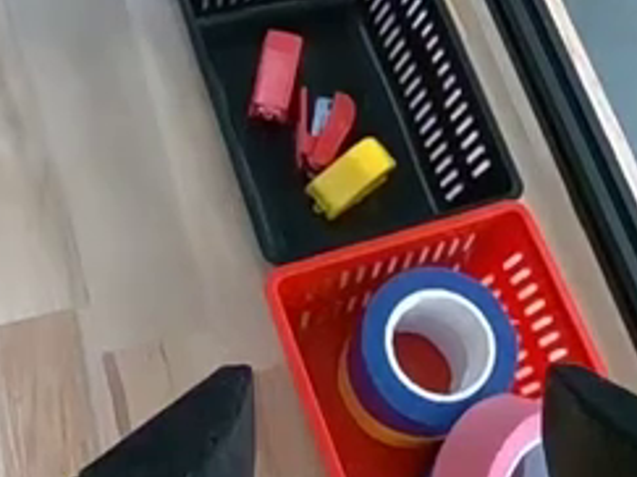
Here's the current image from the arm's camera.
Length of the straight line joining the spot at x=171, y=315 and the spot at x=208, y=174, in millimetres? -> about 69 millimetres
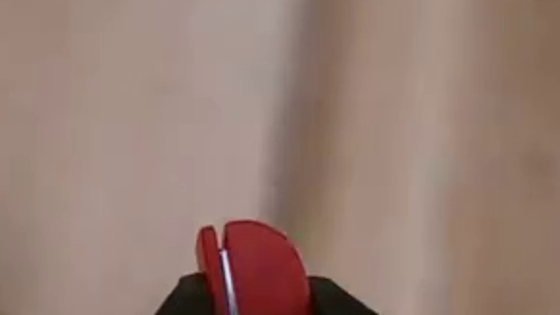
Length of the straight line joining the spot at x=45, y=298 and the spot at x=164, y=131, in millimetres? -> about 53 millimetres
